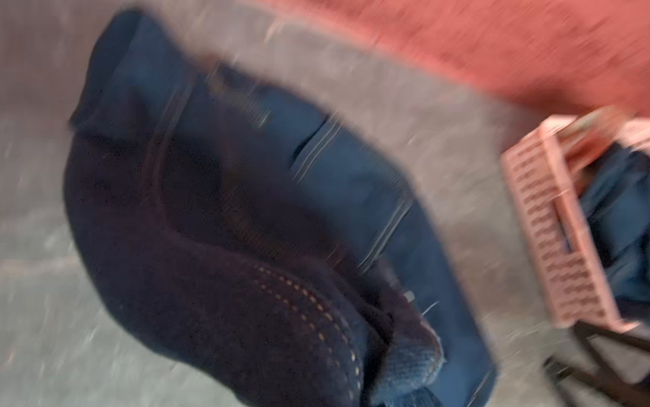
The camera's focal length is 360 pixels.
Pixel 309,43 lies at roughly 0.445 m from the camera.
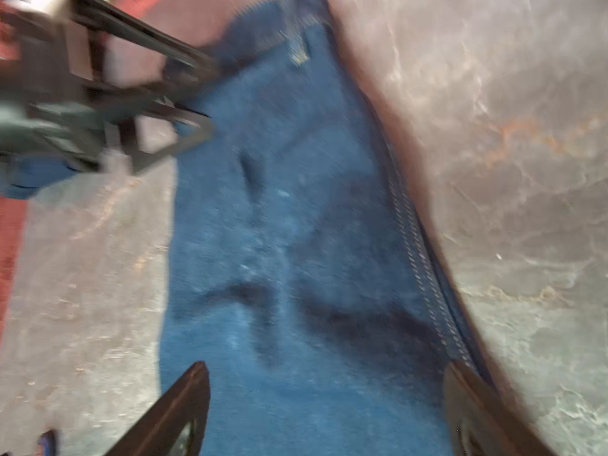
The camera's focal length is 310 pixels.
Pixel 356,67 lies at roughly 0.221 m from the camera.
